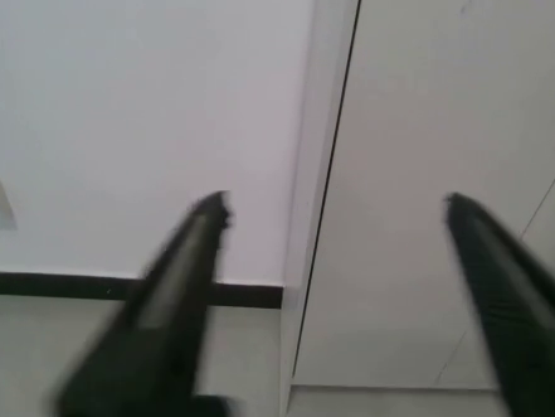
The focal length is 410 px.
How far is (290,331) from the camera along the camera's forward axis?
2.329ft

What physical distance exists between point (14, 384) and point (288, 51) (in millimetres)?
856

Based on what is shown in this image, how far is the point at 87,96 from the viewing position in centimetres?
73.2

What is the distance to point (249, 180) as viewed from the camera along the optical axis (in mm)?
826

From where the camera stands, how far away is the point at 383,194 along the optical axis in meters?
0.481

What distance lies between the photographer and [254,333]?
982 mm

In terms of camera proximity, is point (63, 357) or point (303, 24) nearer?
point (303, 24)

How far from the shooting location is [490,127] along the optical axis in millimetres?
431

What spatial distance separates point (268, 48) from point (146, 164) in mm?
324

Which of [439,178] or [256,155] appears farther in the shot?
[256,155]

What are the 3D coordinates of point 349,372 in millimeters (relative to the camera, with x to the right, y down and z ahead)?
(128, 297, 722)

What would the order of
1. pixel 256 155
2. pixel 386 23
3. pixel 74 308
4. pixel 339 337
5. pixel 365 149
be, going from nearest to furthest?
1. pixel 386 23
2. pixel 365 149
3. pixel 339 337
4. pixel 256 155
5. pixel 74 308

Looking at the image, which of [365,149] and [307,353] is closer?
[365,149]

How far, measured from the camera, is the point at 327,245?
0.528 m

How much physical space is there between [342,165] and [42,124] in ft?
1.939

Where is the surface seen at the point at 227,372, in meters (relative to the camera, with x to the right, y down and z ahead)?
(-0.114, 0.367, 0.911)

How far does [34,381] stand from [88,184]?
428mm

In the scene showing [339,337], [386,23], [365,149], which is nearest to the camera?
[386,23]

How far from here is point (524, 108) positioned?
0.419 metres

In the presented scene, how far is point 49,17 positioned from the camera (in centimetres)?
66.2

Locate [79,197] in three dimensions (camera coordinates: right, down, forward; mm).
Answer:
(-402, -22, 853)

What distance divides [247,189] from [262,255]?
18.4cm

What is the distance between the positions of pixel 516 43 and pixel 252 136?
18.93 inches
